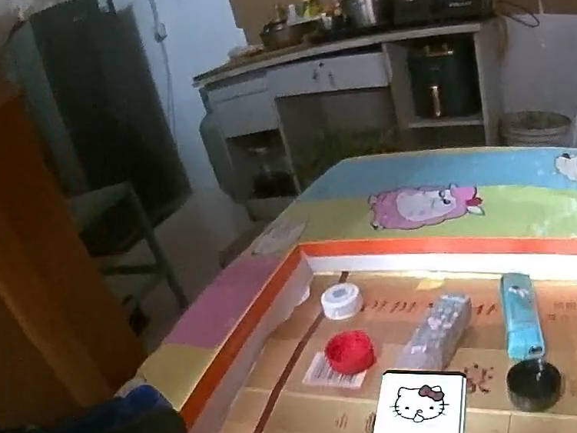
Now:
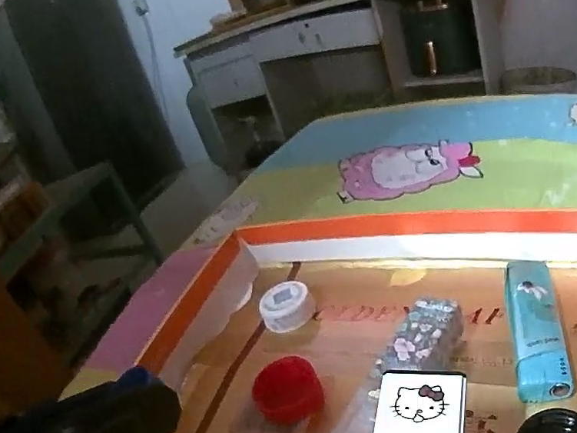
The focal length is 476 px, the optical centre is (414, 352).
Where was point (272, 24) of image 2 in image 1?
[288, 62]
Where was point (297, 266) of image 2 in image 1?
[345, 274]
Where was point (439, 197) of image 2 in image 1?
[451, 228]
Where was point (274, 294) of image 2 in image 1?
[333, 291]
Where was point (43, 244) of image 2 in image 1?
hidden
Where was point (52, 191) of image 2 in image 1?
[72, 205]
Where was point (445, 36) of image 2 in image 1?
[449, 80]
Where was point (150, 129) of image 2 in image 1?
[161, 153]
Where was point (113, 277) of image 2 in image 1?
[127, 293]
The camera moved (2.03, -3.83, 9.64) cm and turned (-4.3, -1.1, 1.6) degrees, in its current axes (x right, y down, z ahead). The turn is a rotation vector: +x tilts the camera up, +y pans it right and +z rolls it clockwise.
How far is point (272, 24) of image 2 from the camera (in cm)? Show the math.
Match in image 1: (288, 62)
Lens distortion: too large to triangulate
Depth: about 132.0 cm
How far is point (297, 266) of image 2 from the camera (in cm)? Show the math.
Match in image 1: (345, 274)
Lens distortion: small
Corrected for the turn = (345, 274) rotated by (4.3, 1.1, -1.6) degrees = (351, 239)
Disparity in x = 351 - 297 = 54 px
Pixels from centre = 351 - 414 = -63 px
Depth = (focal length * move right - pixels from centre * move ahead) / disparity = (476 * 2.03 - (-63) * 9.64) / 54 = (966.28 - (-607.32)) / 54 = 1573.6 / 54 = 29.1 cm
